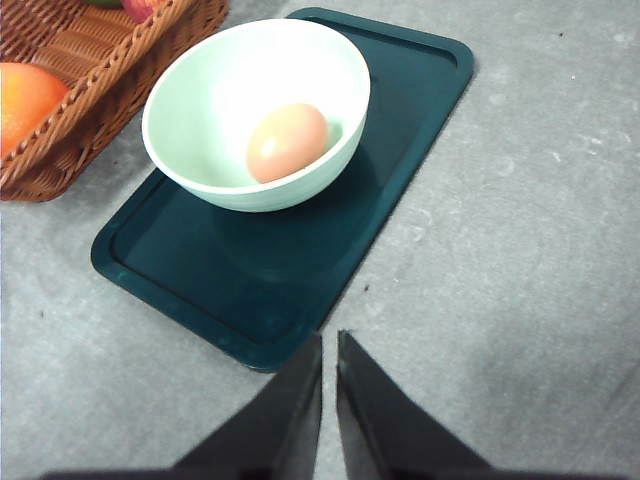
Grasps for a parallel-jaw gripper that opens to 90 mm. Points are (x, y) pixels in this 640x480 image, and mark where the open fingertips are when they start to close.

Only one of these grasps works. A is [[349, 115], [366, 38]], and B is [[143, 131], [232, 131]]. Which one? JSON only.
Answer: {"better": "B", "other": "slips"}

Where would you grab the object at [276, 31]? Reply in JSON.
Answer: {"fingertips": [[151, 179], [255, 138]]}

